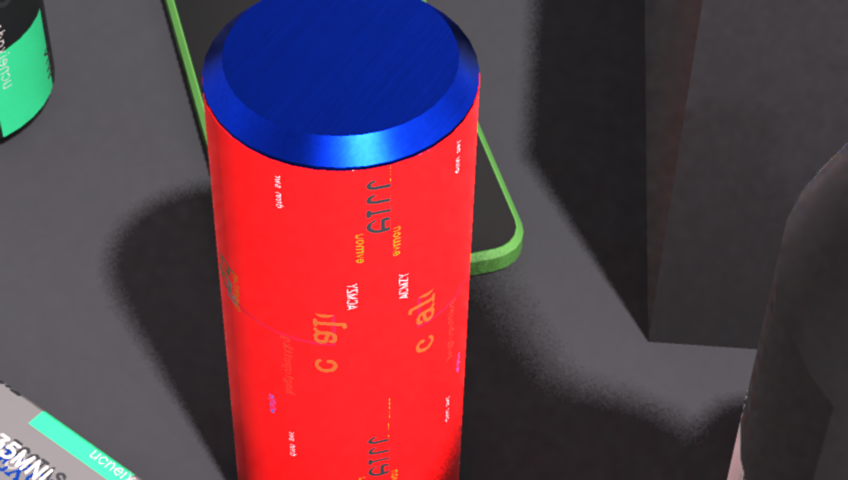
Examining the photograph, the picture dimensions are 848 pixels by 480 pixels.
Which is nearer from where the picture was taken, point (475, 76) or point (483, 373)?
point (475, 76)

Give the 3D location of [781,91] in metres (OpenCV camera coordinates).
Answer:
(0.080, -0.033, 0.418)

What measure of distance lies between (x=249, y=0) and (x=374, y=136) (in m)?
0.233

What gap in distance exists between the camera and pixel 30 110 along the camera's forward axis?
52.6 centimetres

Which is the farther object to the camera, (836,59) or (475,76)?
(836,59)

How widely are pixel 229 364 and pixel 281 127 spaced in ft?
0.276

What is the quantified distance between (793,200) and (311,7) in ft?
0.457

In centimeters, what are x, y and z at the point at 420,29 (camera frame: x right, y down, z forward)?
(-0.1, -4.1, 36.0)

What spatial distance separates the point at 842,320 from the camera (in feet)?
0.756

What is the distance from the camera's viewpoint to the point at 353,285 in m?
0.362

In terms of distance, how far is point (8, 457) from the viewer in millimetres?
408

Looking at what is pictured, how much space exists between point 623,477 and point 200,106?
0.166 meters

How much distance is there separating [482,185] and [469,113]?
0.159 meters

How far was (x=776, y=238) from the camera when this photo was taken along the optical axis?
45.2 cm

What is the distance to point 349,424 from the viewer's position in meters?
0.393

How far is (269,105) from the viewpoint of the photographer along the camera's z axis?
344mm

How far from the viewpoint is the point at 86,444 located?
1.347ft

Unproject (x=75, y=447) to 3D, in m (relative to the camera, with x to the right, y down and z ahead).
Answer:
(-0.076, 0.045, 0.410)

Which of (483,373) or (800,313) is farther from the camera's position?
(483,373)

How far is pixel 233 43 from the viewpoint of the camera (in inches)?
14.02

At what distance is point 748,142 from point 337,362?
4.55 inches

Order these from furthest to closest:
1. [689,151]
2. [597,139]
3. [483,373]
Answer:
[597,139] > [483,373] > [689,151]

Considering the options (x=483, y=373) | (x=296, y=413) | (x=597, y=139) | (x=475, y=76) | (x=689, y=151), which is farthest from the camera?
(x=597, y=139)
